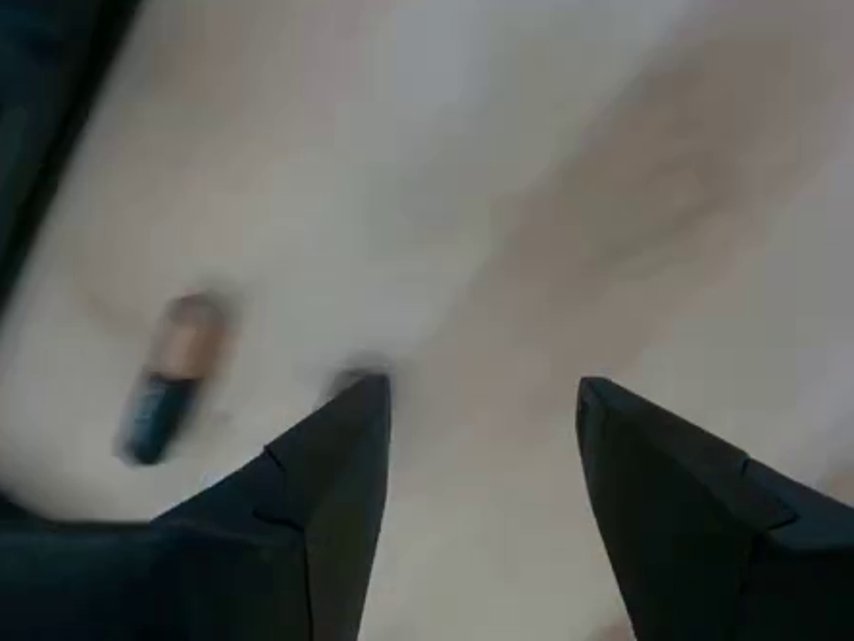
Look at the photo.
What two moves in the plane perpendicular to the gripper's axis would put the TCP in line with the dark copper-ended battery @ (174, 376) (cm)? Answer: The alignment correction needed for the dark copper-ended battery @ (174, 376) in the tool frame is 8.3 centimeters to the left and 2.3 centimeters down.
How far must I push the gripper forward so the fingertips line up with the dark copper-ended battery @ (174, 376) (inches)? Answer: The dark copper-ended battery @ (174, 376) is 2.4 inches ahead.
